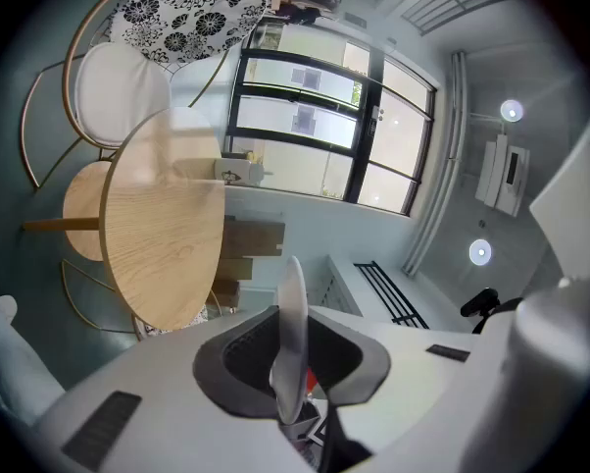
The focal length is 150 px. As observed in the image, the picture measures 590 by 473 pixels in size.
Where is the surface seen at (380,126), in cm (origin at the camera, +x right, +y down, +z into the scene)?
(171.3, -216.9, 229.1)

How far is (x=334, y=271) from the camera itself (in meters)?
2.696

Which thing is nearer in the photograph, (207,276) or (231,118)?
(207,276)

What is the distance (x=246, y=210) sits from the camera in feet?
7.889

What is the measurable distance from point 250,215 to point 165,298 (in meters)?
2.330

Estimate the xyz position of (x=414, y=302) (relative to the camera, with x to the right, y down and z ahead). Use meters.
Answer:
(2.346, 1.306, 2.344)

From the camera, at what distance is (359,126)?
225.4 cm

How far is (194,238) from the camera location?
359 mm

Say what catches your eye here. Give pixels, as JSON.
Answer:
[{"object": "plate", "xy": [292, 317]}]

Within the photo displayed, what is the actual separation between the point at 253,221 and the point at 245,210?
0.760 ft

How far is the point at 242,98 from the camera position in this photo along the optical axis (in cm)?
183.8

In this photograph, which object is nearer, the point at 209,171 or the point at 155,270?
the point at 155,270

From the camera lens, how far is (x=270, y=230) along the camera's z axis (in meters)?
2.423

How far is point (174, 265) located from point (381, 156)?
3.510 m

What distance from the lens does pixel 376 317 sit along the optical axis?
5.910ft

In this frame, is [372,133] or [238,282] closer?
[372,133]

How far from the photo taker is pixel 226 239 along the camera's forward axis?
237.8 cm

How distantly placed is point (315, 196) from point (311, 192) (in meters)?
0.192
